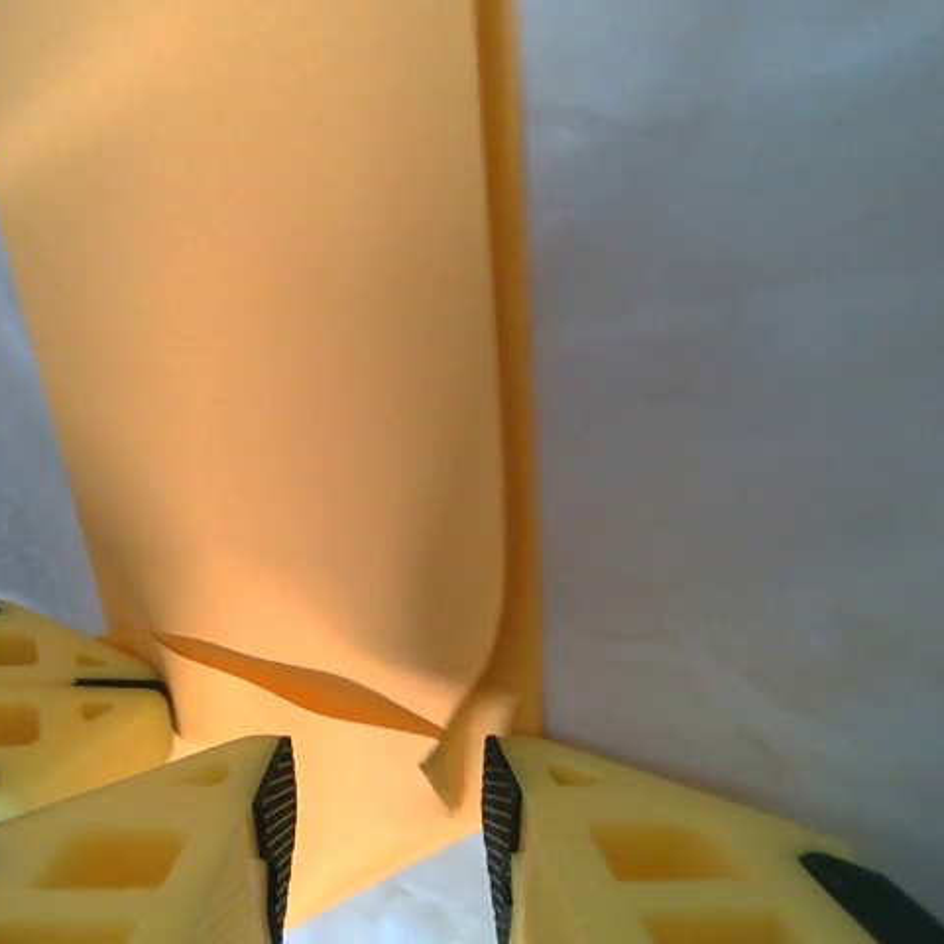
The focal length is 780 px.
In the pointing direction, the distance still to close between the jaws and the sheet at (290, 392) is 28 mm.
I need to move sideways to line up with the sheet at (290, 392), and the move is 13 mm to the left.
